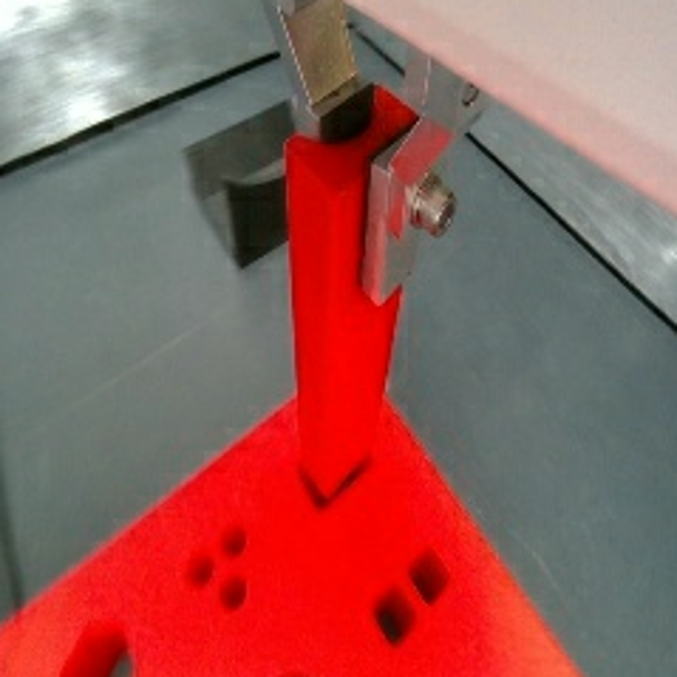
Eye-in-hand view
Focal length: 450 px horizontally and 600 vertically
> What is the depth value of the surface at [24, 355]?
13.8 inches
> Give the depth of the red-orange board located at [247, 584] relative to the camera.
9.0 inches
> At what distance from the camera does the surface at [567, 556] appear?
11.5 inches
> how far apart the red-orange board located at [247, 584] and the surface at [567, 556]
8.2 inches
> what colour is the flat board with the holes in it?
bright red
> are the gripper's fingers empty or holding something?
holding something
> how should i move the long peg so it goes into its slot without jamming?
keep it upright, line up its corners, and push gently straight down
